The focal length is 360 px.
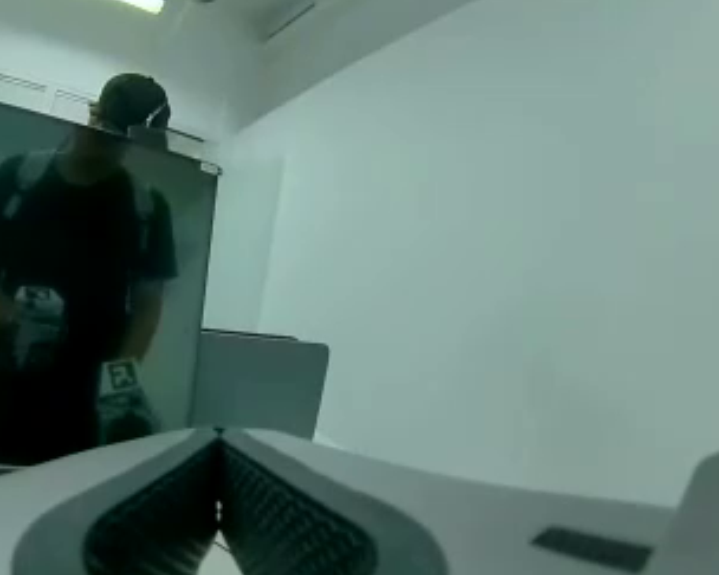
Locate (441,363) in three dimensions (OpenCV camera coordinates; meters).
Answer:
(0.330, 0.299, 1.499)

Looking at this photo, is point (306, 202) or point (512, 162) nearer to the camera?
point (512, 162)

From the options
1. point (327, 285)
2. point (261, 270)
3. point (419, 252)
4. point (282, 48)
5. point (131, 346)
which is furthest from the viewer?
point (282, 48)

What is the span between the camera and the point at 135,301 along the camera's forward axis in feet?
1.019

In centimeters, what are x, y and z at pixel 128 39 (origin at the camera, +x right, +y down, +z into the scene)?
(-163.6, -197.8, 197.8)

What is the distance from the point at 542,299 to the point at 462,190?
0.518 m

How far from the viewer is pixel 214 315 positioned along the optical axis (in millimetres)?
2532

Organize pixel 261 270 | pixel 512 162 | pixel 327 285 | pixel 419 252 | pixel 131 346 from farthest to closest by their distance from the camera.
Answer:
pixel 261 270 > pixel 327 285 > pixel 419 252 > pixel 512 162 > pixel 131 346

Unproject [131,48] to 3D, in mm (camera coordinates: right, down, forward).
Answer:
(-1622, -1897, 2007)

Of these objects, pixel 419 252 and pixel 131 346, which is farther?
pixel 419 252

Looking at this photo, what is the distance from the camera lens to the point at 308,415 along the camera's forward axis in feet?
2.083

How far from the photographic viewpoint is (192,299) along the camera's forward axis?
36.3 centimetres

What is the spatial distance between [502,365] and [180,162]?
1.301m

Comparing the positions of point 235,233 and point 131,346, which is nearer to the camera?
point 131,346

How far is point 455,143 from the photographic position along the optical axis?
4.951 ft

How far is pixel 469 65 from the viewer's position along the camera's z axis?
4.781 ft

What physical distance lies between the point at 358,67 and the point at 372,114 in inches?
13.55

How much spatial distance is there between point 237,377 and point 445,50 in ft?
5.537

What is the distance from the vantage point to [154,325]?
0.328 meters

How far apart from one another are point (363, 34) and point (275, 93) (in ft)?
3.073

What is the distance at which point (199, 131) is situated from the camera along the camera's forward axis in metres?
2.567

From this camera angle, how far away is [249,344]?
0.535 meters

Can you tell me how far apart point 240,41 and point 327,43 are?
1.008 m
